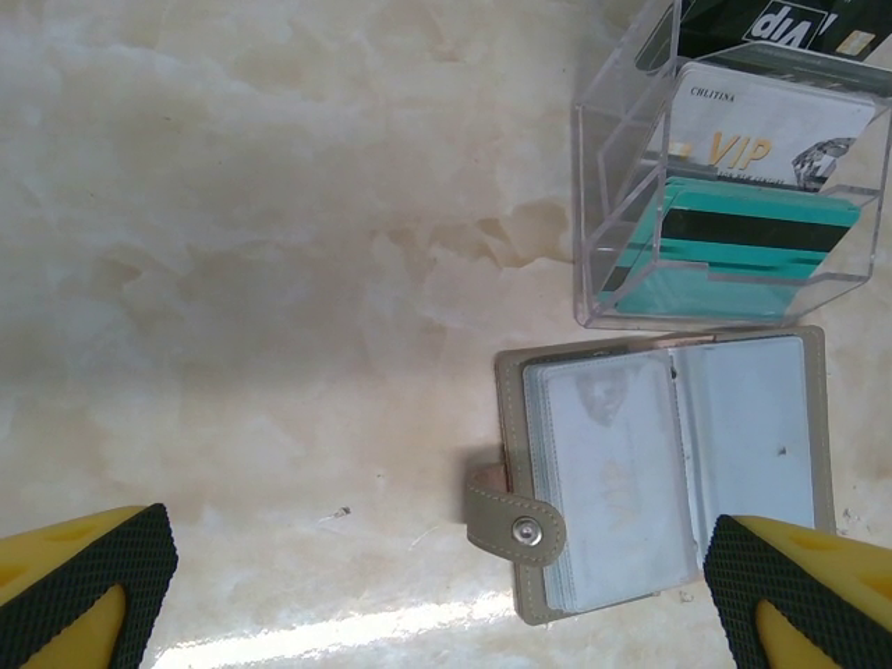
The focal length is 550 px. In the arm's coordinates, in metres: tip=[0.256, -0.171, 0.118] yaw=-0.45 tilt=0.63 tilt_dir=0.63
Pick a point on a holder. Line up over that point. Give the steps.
Holder: pixel (669, 474)
Going straight down, the gripper lands at: (343, 460)
Gap right in the picture ≈ 0.130 m
Gap up in the picture ≈ -0.009 m
Picture right, in the arm's axes = (cos(yaw), sin(yaw)) = (cos(-0.45), sin(-0.45)) = (0.900, -0.435)
Picture up, in the arm's axes = (-sin(yaw), cos(yaw)) = (0.435, 0.900)
Move = gap right × picture right + gap up × picture up = 0.130 × (0.900, -0.435) + (-0.009) × (0.435, 0.900) = (0.113, -0.065) m
Target = tip + move = (0.256, -0.171) + (0.113, -0.065) = (0.369, -0.236) m
Length of the move = √(0.113² + (-0.065)²) = 0.130 m
Lined up already (within 0.02 m)? 0.130 ≥ 0.02, so no
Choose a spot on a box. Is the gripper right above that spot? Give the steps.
Box: pixel (613, 181)
Going straight down, the gripper lands at: (343, 460)
Gap right in the picture ≈ 0.096 m
Gap up in the picture ≈ 0.104 m
Picture right, in the arm's axes = (cos(yaw), sin(yaw)) = (cos(-0.45), sin(-0.45)) = (0.900, -0.435)
Picture up, in the arm's axes = (-sin(yaw), cos(yaw)) = (0.435, 0.900)
Move = gap right × picture right + gap up × picture up = 0.096 × (0.900, -0.435) + 0.104 × (0.435, 0.900) = (0.132, 0.052) m
Target = tip + move = (0.256, -0.171) + (0.132, 0.052) = (0.388, -0.119) m
Length of the move = √(0.132² + 0.052²) = 0.142 m
Lined up (within 0.02 m)? 0.142 ≥ 0.02, so no
